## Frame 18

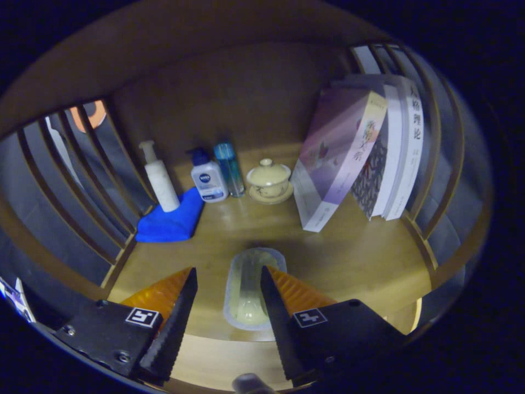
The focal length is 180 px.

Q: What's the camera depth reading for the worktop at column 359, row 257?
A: 20.8 centimetres
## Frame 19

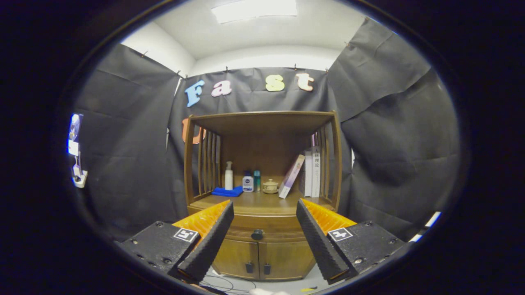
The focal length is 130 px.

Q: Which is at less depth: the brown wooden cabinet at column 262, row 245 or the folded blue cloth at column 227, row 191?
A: the brown wooden cabinet
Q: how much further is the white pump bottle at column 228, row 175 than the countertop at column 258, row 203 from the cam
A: 19.3 centimetres
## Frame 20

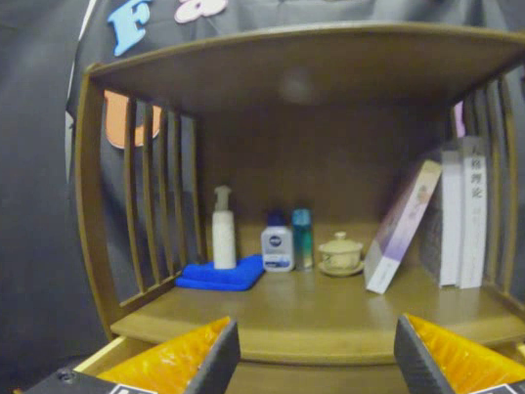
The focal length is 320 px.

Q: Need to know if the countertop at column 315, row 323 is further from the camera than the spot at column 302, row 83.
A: no
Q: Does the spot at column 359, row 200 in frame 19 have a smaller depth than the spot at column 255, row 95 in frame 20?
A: no
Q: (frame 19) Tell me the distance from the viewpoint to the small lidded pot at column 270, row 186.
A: 64.7 centimetres
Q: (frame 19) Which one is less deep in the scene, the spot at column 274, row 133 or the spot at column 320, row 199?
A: the spot at column 320, row 199
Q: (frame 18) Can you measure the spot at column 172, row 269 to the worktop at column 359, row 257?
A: 28.5 centimetres
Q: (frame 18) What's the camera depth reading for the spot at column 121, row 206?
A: 27.4 centimetres
